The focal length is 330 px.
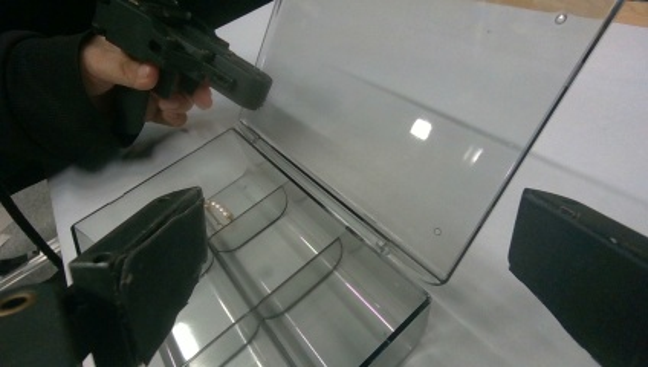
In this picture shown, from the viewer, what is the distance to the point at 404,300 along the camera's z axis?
17.9 cm

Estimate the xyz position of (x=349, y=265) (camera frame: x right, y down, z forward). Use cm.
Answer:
(1.5, 4.9, 20.0)

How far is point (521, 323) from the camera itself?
0.526ft

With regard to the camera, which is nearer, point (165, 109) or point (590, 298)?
point (590, 298)

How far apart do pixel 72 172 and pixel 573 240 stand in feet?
1.309

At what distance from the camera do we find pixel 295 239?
220 millimetres

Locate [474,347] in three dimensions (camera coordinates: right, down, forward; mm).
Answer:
(72, 79, 157)

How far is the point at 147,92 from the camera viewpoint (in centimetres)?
26.1

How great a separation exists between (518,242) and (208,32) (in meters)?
0.262

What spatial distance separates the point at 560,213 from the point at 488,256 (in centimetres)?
12.6

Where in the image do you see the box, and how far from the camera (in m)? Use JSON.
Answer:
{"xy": [306, 292], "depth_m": 0.193}

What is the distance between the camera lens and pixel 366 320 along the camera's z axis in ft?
0.578

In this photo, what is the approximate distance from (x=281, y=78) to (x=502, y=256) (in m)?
0.180

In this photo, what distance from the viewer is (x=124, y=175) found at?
306 millimetres

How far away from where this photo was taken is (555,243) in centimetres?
7.2

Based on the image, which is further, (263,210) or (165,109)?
(165,109)

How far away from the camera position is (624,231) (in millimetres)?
64

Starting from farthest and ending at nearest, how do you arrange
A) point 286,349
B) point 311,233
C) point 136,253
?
1. point 311,233
2. point 286,349
3. point 136,253
